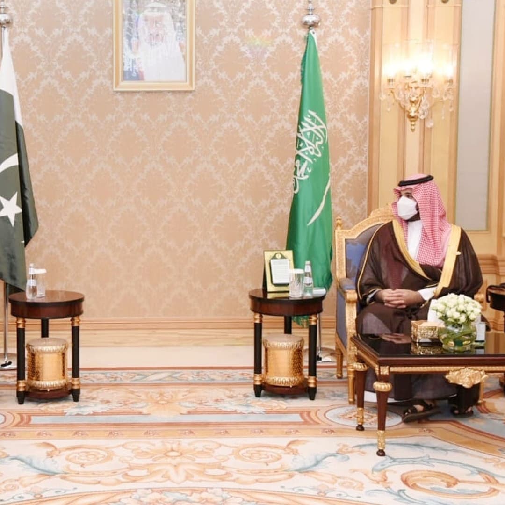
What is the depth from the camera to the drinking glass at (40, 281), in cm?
537.1
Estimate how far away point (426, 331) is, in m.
4.398
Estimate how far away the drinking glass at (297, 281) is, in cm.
532.0
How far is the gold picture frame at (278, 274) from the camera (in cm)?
543.4
